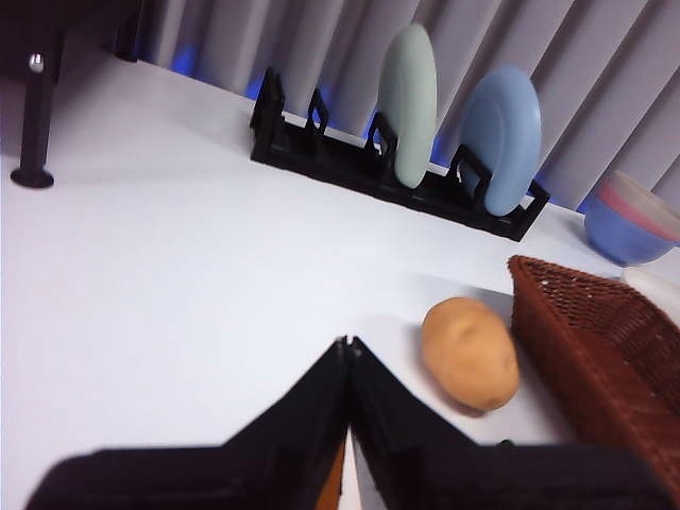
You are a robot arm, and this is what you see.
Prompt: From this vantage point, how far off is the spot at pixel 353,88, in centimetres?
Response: About 77.5 cm from the camera.

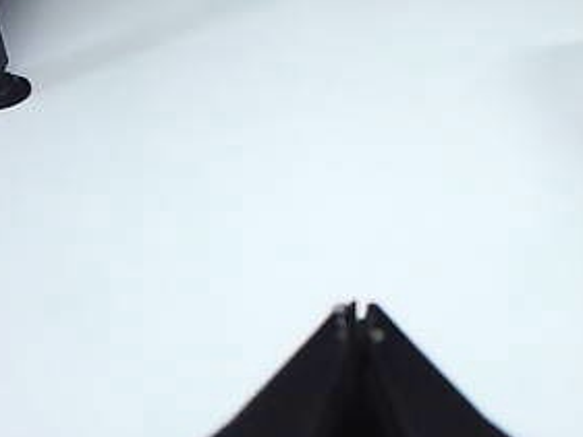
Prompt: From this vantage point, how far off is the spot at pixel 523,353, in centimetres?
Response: About 26.9 cm from the camera.

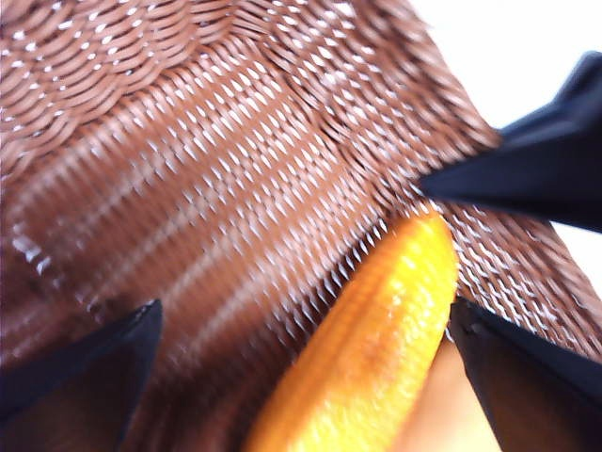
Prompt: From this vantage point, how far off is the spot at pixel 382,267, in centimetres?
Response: About 18.4 cm from the camera.

